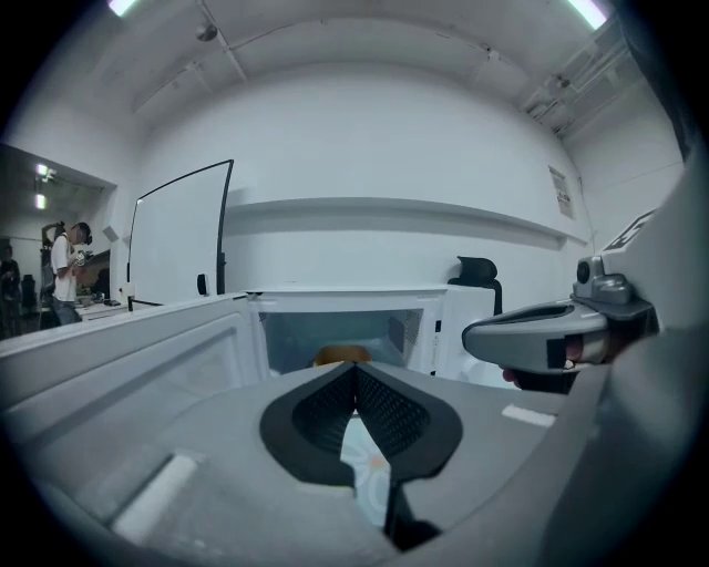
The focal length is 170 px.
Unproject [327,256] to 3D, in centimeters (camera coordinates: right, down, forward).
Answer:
(-18.3, -16.4, 109.5)

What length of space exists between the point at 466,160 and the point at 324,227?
1.17 m

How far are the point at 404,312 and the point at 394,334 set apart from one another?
0.09 metres

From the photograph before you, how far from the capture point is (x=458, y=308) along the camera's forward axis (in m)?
0.26

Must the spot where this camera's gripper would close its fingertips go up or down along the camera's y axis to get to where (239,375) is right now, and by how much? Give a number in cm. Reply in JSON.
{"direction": "down", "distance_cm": 8.9}

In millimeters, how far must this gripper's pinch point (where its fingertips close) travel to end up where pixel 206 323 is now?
169

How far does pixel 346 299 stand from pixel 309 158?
3.608 ft

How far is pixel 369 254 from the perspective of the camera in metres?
1.09

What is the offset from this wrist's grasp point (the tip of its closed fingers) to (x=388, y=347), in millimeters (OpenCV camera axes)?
(92, 146, 367)

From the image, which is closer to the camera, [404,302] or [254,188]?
[404,302]

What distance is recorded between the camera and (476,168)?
93.6 centimetres

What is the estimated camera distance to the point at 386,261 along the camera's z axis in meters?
1.09

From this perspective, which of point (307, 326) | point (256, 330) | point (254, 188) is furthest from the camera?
point (254, 188)

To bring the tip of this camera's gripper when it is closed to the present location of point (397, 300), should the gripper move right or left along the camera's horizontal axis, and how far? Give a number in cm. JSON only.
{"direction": "right", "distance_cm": 6.4}

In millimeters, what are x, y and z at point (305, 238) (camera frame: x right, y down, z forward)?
(-338, -288, 1091)

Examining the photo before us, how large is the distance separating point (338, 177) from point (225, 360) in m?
1.07

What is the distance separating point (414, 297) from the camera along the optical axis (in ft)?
0.93

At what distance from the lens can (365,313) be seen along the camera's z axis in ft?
1.84

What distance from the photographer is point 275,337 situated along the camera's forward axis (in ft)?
1.30

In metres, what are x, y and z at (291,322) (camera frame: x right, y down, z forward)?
(-0.199, 0.133, 0.501)

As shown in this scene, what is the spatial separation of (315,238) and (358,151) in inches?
25.80

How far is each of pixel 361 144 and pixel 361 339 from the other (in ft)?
3.85

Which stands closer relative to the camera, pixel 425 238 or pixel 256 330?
pixel 256 330

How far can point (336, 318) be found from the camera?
0.55 meters

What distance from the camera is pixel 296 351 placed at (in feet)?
1.59

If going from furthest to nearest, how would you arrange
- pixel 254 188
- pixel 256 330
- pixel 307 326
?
pixel 254 188
pixel 307 326
pixel 256 330

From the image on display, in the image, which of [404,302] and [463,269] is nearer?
[404,302]
